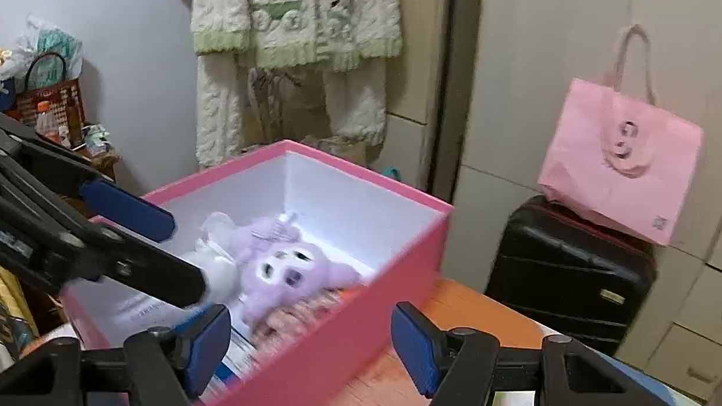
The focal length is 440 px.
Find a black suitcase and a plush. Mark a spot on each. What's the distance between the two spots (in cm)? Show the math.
Black suitcase: at (581, 277), depth ≈ 74.5 cm
Plush: at (291, 272), depth ≈ 36.5 cm
Difference across the image ≈ 56.1 cm
Depth difference = 74.5 − 36.5 = 38.0 cm
Distance = √(difference across the image² + depth difference²) = √(56.1² + 38.0²) = 67.8 cm
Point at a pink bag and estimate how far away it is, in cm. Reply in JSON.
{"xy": [620, 161], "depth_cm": 71.1}
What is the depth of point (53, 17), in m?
1.115
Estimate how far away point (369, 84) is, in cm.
124.8
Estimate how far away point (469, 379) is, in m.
0.075
